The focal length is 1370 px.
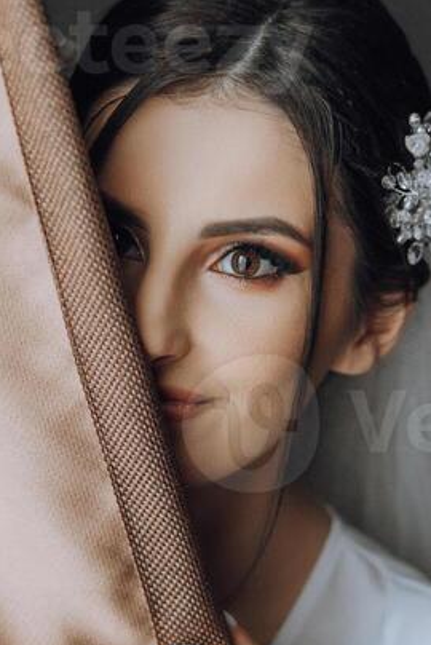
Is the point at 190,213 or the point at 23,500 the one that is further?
the point at 190,213

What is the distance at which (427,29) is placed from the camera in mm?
1381

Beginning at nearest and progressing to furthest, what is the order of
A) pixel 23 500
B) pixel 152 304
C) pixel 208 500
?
1. pixel 23 500
2. pixel 152 304
3. pixel 208 500

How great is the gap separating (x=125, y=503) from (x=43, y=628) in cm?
7

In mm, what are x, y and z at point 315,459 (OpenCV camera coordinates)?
(90, 124, 1243)

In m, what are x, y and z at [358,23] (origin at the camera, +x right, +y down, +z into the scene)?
(0.10, -0.21, 1.00)

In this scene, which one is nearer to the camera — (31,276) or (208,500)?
(31,276)

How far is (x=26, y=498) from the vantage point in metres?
0.66

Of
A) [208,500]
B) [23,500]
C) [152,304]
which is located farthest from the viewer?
[208,500]

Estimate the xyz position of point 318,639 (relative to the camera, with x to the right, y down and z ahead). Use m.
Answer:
(0.08, 0.25, 1.05)

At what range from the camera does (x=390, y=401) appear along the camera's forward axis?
121cm

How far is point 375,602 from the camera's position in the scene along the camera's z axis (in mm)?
1084

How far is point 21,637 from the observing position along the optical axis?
0.66 metres

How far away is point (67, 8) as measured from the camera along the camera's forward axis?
1335 millimetres

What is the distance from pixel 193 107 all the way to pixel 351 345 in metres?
0.24

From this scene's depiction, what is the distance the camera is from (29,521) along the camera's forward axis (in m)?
0.66

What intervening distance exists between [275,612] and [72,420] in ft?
1.44

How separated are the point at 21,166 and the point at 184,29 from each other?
13.2 inches

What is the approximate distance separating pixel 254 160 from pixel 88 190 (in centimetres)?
25

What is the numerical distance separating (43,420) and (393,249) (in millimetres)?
420

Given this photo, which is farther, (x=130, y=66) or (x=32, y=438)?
(x=130, y=66)

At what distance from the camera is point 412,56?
1050mm

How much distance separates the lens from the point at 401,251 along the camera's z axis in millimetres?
1026
